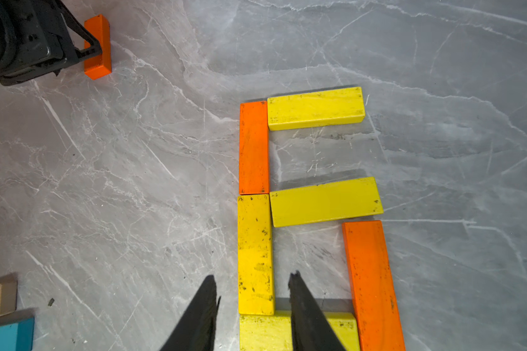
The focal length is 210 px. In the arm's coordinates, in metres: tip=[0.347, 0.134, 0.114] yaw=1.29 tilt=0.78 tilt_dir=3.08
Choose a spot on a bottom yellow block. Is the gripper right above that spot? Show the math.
Bottom yellow block: at (265, 332)
Spot straight below the gripper: (277, 261)
Error right in the picture ≈ -0.009 m
Error up in the picture ≈ -0.046 m
Picture right, in the arm's axes = (cos(yaw), sin(yaw)) = (cos(1.29), sin(1.29)) = (0.277, 0.961)
Picture up, in the arm's axes = (-sin(yaw), cos(yaw)) = (-0.961, 0.277)
Move = error right × picture right + error up × picture up = -0.009 × (0.277, 0.961) + (-0.046) × (-0.961, 0.277) = (0.042, -0.021) m
New position = tip + move = (0.347, 0.134) + (0.042, -0.021) = (0.389, 0.113) m
Distance to move = √(0.042² + (-0.021)²) = 0.047 m
Lined up (within 0.02 m)? 0.047 ≥ 0.02, so no
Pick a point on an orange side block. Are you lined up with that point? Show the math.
Orange side block: at (374, 298)
Spot straight below the gripper: (277, 261)
Error right in the picture ≈ 0.074 m
Error up in the picture ≈ -0.020 m
Picture right, in the arm's axes = (cos(yaw), sin(yaw)) = (cos(1.29), sin(1.29)) = (0.277, 0.961)
Picture up, in the arm's axes = (-sin(yaw), cos(yaw)) = (-0.961, 0.277)
Move = error right × picture right + error up × picture up = 0.074 × (0.277, 0.961) + (-0.020) × (-0.961, 0.277) = (0.040, 0.066) m
New position = tip + move = (0.347, 0.134) + (0.040, 0.066) = (0.387, 0.200) m
Distance to move = √(0.040² + 0.066²) = 0.077 m
Lined up (within 0.02 m)? 0.077 ≥ 0.02, so no
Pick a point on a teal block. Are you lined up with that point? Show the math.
Teal block: at (4, 341)
Spot straight below the gripper: (277, 261)
Error right in the picture ≈ -0.263 m
Error up in the picture ≈ -0.074 m
Picture right, in the arm's axes = (cos(yaw), sin(yaw)) = (cos(1.29), sin(1.29)) = (0.277, 0.961)
Picture up, in the arm's axes = (-sin(yaw), cos(yaw)) = (-0.961, 0.277)
Move = error right × picture right + error up × picture up = -0.263 × (0.277, 0.961) + (-0.074) × (-0.961, 0.277) = (-0.002, -0.273) m
New position = tip + move = (0.347, 0.134) + (-0.002, -0.273) = (0.345, -0.139) m
Distance to move = √((-0.002)² + (-0.273)²) = 0.273 m
Lined up (within 0.02 m)? 0.273 ≥ 0.02, so no
